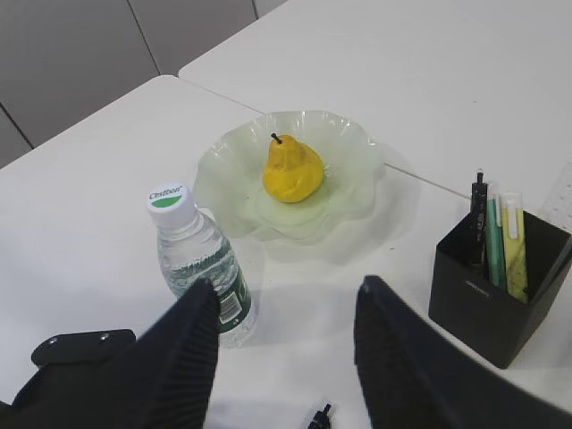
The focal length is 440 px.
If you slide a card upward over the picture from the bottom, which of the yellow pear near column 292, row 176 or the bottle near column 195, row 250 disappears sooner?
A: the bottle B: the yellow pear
A
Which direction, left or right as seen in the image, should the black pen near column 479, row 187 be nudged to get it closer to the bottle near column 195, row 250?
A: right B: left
B
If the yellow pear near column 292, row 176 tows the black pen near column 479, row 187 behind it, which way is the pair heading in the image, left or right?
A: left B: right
A
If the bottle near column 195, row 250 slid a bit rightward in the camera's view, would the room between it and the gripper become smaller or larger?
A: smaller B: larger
A
